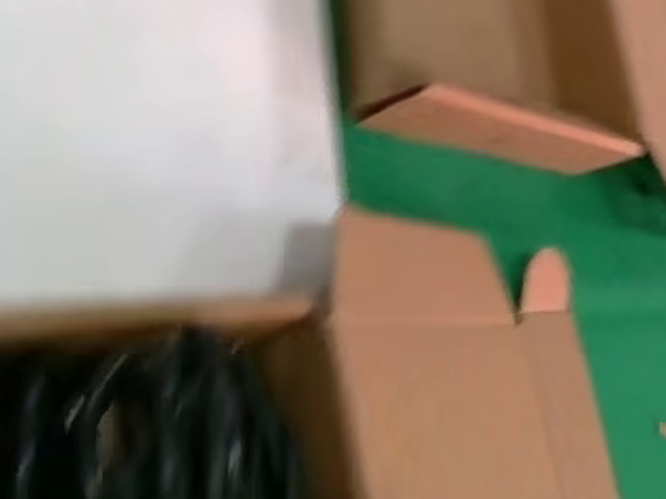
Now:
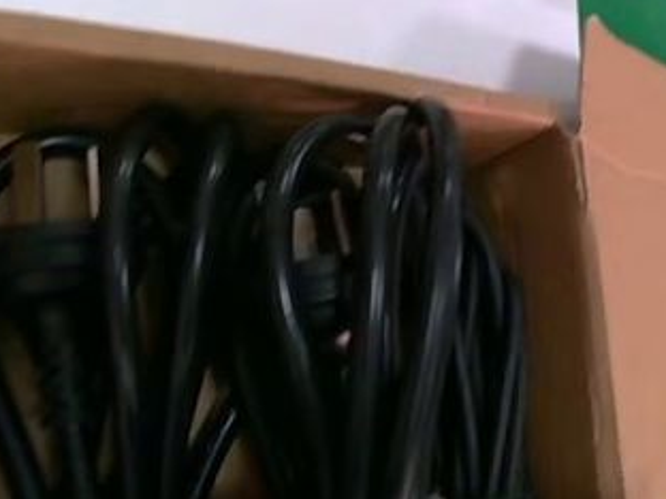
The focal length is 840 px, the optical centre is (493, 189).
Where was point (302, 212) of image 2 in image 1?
[104, 420]
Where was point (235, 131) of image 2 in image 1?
[46, 367]
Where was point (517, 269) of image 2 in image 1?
[294, 425]
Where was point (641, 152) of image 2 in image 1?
[393, 308]
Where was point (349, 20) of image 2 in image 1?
[139, 230]
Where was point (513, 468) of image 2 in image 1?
out of view
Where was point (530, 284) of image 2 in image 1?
[304, 437]
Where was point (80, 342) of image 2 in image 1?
out of view
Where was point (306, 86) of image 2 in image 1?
[101, 327]
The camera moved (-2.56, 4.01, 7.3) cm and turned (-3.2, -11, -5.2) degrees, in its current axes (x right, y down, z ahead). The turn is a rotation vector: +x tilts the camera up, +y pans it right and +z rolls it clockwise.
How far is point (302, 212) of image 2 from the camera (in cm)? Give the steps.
Same point in image 1: (104, 420)
Lens distortion: small
Corrected for the turn = (104, 420) rotated by (3.2, 11, 5.2) degrees = (274, 330)
Shift in y = 330 - 212 = 118 px
Pixels from centre = 330 - 189 = 141 px
Depth = (focal length * move down - pixels from centre * move ahead) / shift = (840 * 4.01 - 141 * 7.3) / 118 = (3368.4 - 1029.3) / 118 = 2339.1 / 118 = 19.8 cm
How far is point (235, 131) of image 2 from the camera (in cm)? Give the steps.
Same point in image 1: (46, 367)
Lens distortion: small
Corrected for the turn = (46, 367) rotated by (3.2, 11, 5.2) degrees = (228, 276)
Shift in y = 276 - 131 = 145 px
Pixels from centre = 276 - 189 = 87 px
Depth = (focal length * move down - pixels from centre * move ahead) / shift = (840 * 4.01 - 87 * 7.3) / 145 = (3368.4 - 635.1) / 145 = 2733.3 / 145 = 18.9 cm
